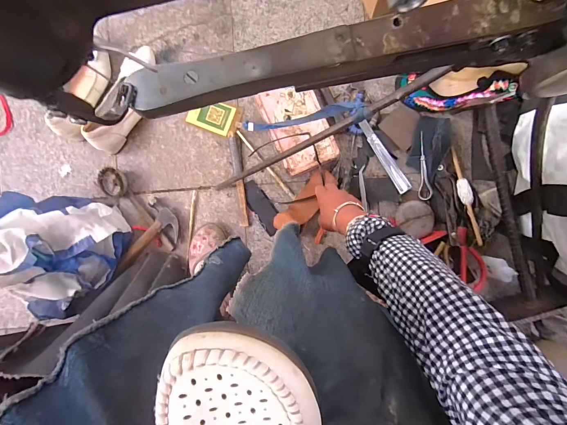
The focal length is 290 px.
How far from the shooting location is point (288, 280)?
28.2cm

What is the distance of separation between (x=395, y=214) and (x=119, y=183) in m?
0.592

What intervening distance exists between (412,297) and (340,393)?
0.386ft

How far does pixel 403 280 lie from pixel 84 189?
2.258 ft

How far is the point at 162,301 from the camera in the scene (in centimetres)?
31.4

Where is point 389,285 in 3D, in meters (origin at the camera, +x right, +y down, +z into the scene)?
(0.121, 0.083, 0.328)

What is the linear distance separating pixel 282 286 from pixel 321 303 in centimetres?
3.9

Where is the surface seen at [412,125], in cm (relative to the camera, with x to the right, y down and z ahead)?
(27.0, -18.2, 60.1)

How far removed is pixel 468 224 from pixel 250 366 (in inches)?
22.50

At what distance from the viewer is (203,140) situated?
64.1 cm

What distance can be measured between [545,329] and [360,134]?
0.516 metres

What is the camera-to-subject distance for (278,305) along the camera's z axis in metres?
0.255

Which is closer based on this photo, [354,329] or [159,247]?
[354,329]

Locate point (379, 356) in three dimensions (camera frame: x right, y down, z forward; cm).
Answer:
(8.6, 12.9, 25.6)

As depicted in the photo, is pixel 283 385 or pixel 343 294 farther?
pixel 343 294

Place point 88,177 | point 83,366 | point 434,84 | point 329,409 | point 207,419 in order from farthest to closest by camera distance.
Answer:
point 88,177 > point 434,84 > point 329,409 > point 83,366 > point 207,419

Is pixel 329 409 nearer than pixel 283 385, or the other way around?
pixel 283 385

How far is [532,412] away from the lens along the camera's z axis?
17.4cm

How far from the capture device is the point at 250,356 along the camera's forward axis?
15.2 centimetres

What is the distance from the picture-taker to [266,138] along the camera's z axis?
636 mm

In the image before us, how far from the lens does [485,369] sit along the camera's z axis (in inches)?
8.16

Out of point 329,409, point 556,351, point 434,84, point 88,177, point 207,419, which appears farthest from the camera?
point 88,177

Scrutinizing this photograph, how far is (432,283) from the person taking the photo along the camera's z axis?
28.1 cm
